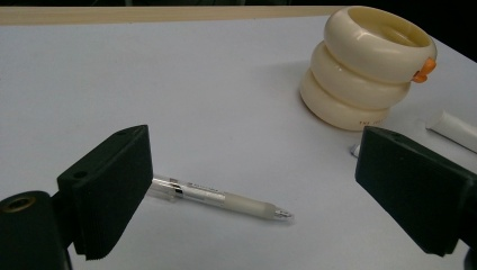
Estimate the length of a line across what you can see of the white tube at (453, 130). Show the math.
True size ≈ 2.4 cm
Endpoints: (450, 138), (460, 119)
Size in pixels = √((460 − 450)² + (138 − 119)²) = 21 px
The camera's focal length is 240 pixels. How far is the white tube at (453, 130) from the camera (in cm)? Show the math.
Depth = focal length × true size / size in pixels = 240 × 2.4 / 21 = 27.4 cm
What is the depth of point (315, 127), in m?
0.260
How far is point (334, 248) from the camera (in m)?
0.177
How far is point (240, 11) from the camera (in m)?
0.468
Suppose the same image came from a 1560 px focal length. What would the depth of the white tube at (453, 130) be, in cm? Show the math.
Depth = focal length × true size / size in pixels = 1560 × 2.4 / 21 = 178.3 cm
